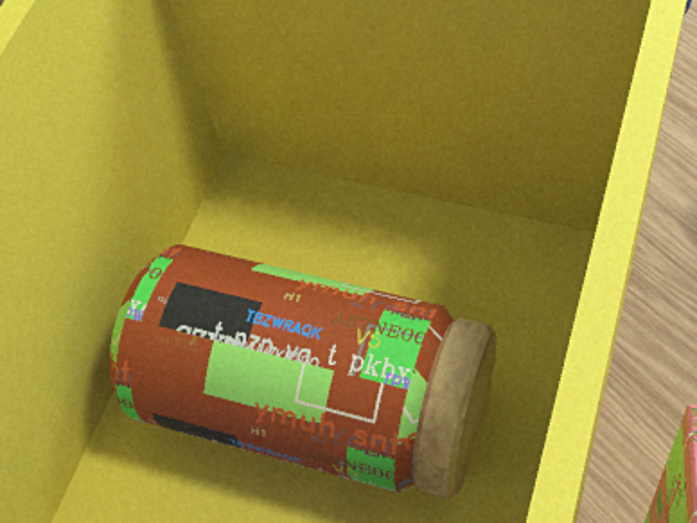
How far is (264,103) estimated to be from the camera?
459 millimetres

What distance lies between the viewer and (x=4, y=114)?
13.17 inches

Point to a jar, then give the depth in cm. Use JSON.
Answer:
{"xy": [304, 369], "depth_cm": 37.5}

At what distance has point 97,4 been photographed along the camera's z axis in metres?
0.37

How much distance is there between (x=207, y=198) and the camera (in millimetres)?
495
